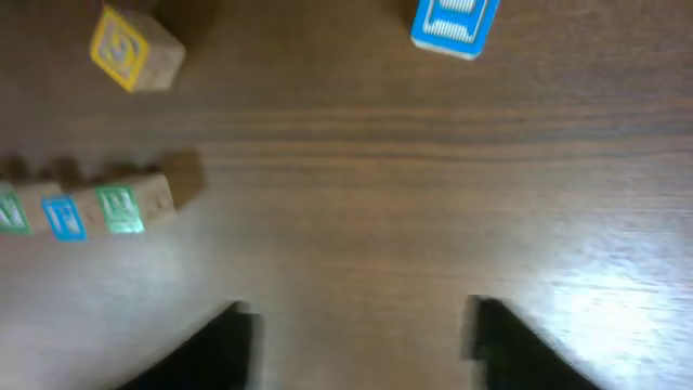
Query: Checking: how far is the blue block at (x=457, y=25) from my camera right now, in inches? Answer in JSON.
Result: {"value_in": 6}
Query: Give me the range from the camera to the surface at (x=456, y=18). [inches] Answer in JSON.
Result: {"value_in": 6}
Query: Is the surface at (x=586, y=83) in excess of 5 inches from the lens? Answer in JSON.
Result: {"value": true}
